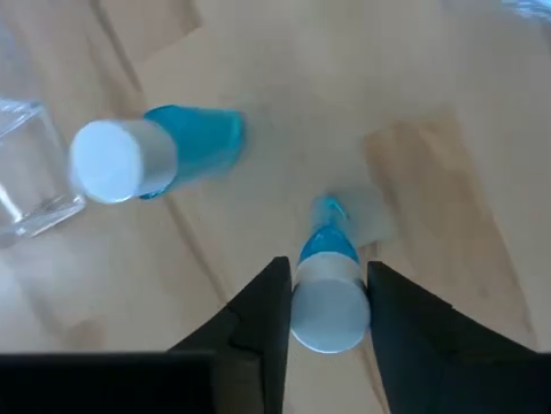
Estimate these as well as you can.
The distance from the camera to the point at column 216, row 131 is 14.9 cm.
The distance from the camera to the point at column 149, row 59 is 18.6 cm.
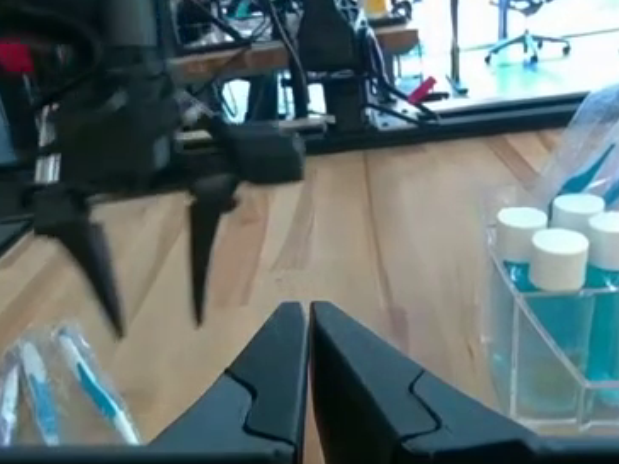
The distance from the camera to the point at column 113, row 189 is 28.5 cm.
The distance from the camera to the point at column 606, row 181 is 28.6 cm.
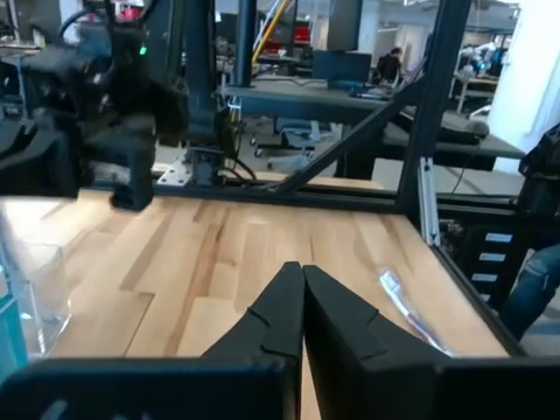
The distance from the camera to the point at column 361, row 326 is 6.9 cm.
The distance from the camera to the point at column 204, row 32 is 53.9 cm.
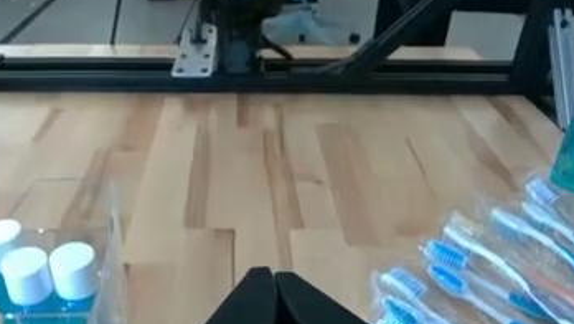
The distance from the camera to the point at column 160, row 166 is 51.7 cm.
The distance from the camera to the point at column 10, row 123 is 57.9 cm.
